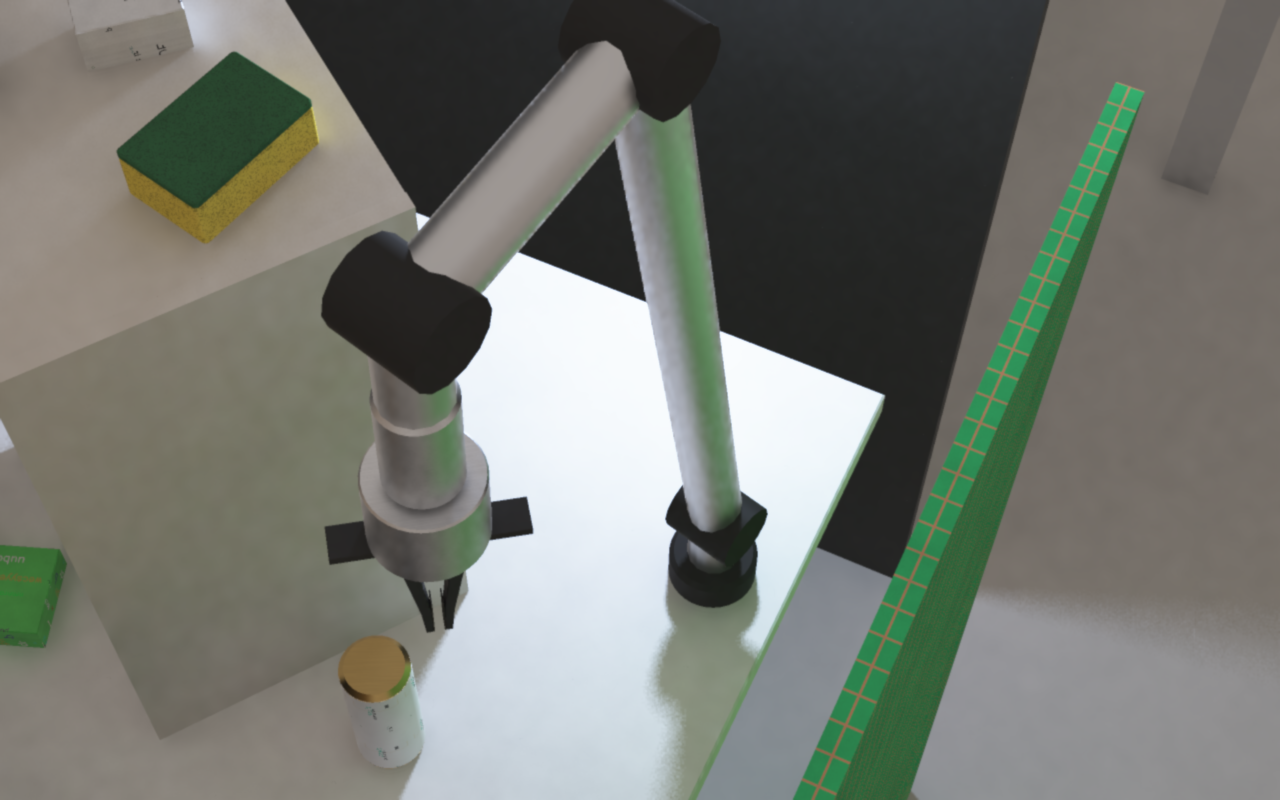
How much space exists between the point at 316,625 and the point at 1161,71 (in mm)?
1917

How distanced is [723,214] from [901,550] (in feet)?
1.953

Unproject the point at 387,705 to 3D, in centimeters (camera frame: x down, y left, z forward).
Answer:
(22.1, 18.3, 145.0)

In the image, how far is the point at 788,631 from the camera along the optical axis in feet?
8.252

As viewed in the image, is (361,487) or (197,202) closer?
(361,487)

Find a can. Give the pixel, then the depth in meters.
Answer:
(382,701), 1.442 meters

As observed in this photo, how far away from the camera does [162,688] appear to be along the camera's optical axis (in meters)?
1.500

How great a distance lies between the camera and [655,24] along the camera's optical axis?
96.4 centimetres

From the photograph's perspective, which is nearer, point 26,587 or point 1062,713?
point 26,587

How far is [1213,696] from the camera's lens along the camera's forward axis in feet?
8.115

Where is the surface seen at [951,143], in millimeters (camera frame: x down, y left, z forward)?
(-237, -288, 1855)

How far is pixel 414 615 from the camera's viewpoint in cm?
161.8

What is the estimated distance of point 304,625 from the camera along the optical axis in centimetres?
153.7

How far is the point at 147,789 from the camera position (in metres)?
1.540

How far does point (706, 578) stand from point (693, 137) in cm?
60.4

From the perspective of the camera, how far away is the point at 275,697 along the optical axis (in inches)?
62.28

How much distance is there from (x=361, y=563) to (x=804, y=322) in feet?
2.666

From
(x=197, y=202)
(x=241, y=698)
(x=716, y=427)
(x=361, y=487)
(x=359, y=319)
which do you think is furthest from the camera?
(x=241, y=698)
